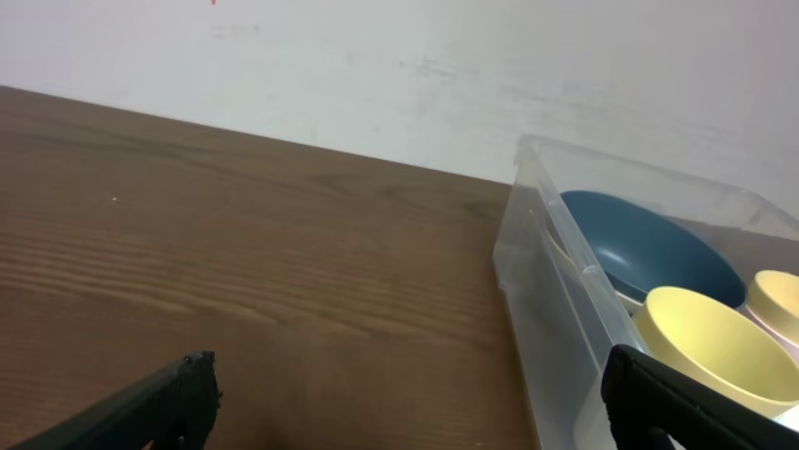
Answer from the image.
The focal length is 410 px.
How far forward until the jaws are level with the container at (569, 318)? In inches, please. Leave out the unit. 5.1
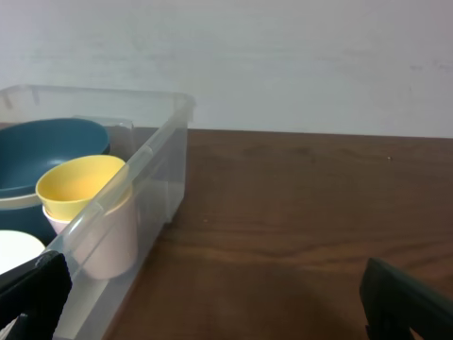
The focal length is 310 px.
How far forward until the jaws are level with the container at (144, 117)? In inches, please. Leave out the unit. 12.3
